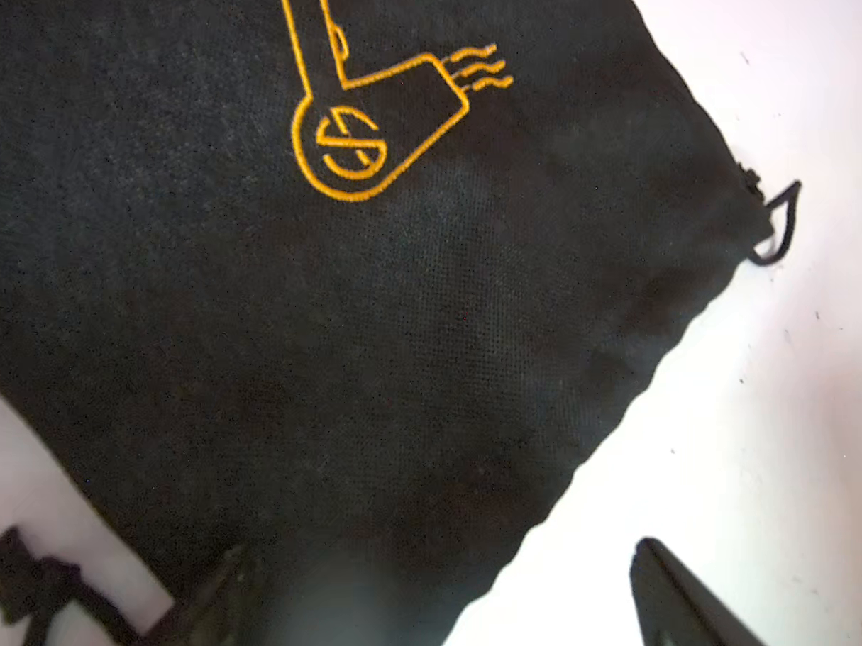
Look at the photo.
Before grasping the black pouch at pixel [175, 339], what lateral and vertical alignment move is needed? Measure in inches. Round it.
Left 2 in, up 2 in
